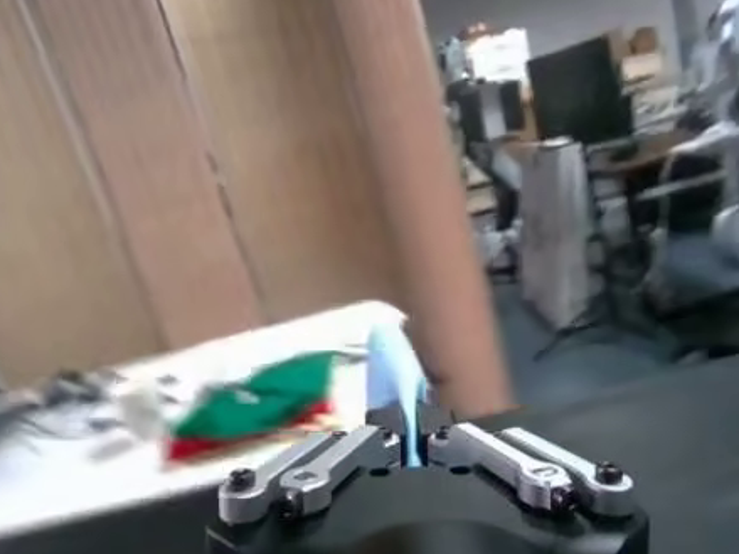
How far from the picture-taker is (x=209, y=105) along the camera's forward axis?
1646 mm

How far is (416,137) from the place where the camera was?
1.532 m

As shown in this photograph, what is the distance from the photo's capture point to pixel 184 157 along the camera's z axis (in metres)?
1.702

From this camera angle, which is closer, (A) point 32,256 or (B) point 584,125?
(A) point 32,256

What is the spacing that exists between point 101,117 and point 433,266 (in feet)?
3.812

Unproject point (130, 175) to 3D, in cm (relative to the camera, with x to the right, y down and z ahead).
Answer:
(-78.2, -32.9, 183.6)

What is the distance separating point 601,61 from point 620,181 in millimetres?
469

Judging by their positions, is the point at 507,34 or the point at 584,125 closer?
the point at 584,125

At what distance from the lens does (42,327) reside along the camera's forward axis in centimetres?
188.5

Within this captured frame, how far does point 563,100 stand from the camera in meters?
2.139

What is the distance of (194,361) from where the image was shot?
1122mm

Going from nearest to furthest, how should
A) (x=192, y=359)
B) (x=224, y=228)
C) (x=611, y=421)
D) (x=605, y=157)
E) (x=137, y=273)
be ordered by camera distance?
(x=611, y=421), (x=192, y=359), (x=224, y=228), (x=137, y=273), (x=605, y=157)

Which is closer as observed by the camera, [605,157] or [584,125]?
[584,125]

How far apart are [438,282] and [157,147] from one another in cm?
97.0

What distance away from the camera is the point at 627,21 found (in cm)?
659.1

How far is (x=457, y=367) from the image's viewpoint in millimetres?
1856

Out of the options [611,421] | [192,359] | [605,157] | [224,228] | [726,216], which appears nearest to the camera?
[611,421]

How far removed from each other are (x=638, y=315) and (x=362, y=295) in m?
1.312

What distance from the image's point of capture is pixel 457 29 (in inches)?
285.41

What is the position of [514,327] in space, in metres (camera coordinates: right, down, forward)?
(0.766, 0.268, 2.900)

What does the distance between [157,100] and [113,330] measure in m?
0.827

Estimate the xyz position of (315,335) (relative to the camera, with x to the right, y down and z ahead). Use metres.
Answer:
(-0.099, 0.109, 1.027)

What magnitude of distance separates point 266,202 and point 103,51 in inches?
25.95
